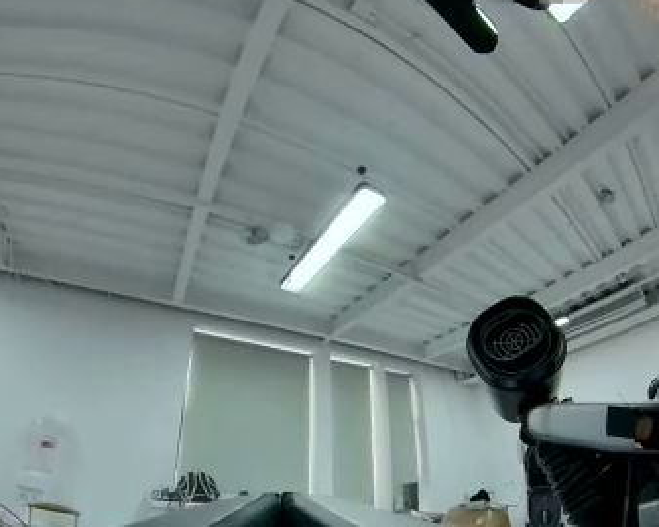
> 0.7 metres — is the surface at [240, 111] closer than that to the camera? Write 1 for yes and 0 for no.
0
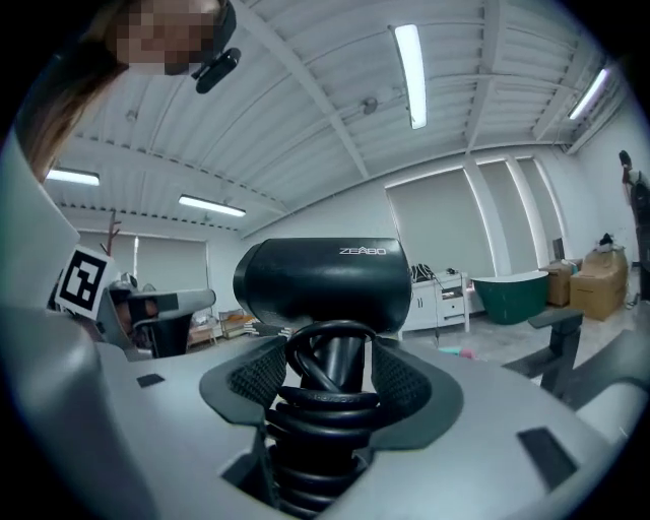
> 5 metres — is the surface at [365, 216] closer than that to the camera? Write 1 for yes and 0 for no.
1
